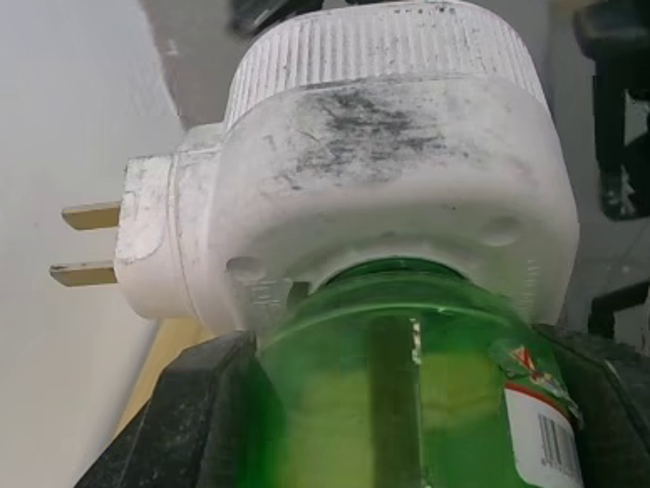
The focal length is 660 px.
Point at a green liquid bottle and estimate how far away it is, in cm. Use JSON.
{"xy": [412, 478], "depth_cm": 6.4}
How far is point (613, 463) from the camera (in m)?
0.070
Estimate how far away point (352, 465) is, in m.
0.067
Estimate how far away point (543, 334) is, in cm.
8.3
